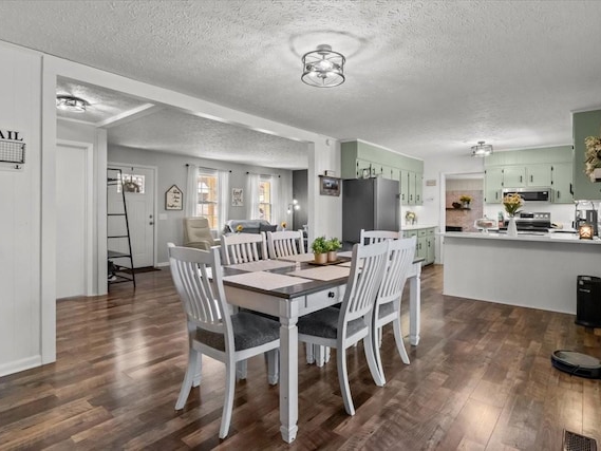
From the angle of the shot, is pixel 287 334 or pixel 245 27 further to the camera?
pixel 245 27

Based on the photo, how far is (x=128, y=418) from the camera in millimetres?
2023

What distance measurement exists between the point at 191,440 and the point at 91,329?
228 cm

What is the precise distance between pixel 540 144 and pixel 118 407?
22.7 ft

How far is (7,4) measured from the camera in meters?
2.17

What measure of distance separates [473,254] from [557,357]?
2186 millimetres

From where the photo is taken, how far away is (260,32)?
246cm

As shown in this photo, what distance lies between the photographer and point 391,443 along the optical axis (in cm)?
180

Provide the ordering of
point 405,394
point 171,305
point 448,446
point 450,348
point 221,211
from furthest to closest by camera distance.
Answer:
point 221,211 > point 171,305 > point 450,348 > point 405,394 > point 448,446

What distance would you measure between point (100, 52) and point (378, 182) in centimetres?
409

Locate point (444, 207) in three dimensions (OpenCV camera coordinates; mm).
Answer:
(3118, -390, 7904)

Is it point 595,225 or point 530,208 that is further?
point 530,208

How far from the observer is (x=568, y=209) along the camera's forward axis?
20.7ft

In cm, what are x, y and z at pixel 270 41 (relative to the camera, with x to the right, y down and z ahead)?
(-21, -130, 259)

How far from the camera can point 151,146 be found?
6775mm

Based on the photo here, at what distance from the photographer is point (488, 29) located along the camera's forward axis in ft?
7.75

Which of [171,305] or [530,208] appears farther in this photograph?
[530,208]

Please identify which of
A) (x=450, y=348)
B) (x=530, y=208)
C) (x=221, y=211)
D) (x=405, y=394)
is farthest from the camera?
(x=221, y=211)

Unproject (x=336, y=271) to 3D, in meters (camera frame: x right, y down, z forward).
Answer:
(0.24, 0.31, 2.48)

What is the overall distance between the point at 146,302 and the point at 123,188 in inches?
100

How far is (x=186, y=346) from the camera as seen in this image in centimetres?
309

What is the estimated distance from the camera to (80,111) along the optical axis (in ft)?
13.6

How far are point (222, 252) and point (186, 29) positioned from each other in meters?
1.61
